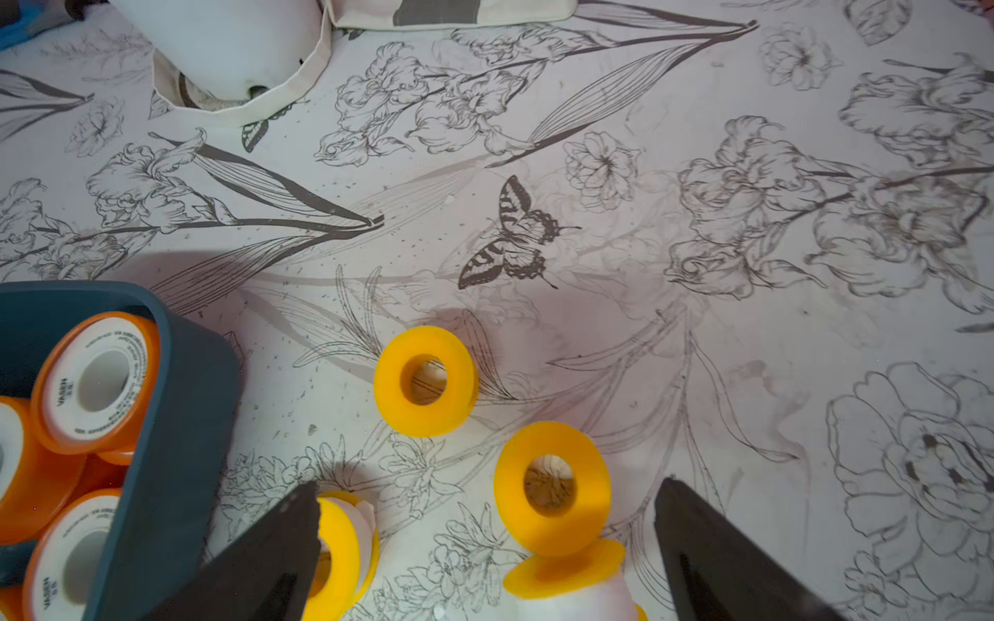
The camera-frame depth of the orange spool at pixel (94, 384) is 196 mm.
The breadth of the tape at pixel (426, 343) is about 60 mm.
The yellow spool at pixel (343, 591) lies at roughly 171 mm from the camera.
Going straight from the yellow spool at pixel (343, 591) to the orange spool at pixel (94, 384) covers 177 mm.
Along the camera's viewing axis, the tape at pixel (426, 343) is 204 mm out.
